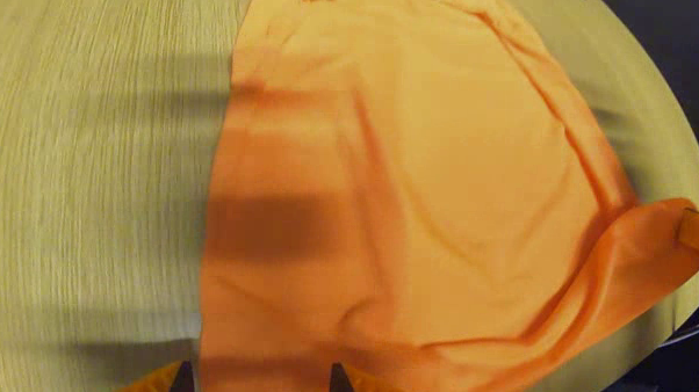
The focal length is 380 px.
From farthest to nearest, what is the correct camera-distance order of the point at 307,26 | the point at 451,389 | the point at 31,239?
the point at 307,26 → the point at 451,389 → the point at 31,239

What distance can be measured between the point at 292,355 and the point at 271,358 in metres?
0.010

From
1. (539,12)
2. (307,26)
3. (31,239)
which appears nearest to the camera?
(31,239)

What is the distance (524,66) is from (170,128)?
298 millimetres

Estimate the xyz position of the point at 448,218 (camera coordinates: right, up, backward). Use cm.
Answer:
(5.9, -1.4, -21.3)

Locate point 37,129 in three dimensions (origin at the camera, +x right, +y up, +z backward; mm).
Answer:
(-180, 50, -160)

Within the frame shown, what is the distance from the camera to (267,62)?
216 millimetres

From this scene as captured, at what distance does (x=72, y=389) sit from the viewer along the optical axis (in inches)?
4.79

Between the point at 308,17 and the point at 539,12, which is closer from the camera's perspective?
the point at 308,17

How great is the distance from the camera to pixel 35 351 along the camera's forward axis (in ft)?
0.396

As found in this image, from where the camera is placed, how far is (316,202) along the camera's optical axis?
192mm

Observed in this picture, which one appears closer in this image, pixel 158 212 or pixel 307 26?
pixel 158 212

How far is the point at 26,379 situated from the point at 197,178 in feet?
0.526

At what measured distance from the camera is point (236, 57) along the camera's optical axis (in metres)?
0.212

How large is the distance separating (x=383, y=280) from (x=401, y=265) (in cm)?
1.4

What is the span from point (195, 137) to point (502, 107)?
0.221 m

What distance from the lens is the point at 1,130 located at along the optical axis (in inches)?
5.92

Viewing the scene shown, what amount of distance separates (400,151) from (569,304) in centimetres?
17.0

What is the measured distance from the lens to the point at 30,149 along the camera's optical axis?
0.155 m

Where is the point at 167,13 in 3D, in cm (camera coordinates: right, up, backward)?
(-12.2, 15.6, -21.6)

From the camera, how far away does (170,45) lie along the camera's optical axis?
0.206 m

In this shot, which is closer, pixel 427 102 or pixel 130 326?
pixel 130 326

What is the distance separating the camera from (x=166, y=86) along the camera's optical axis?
0.194m
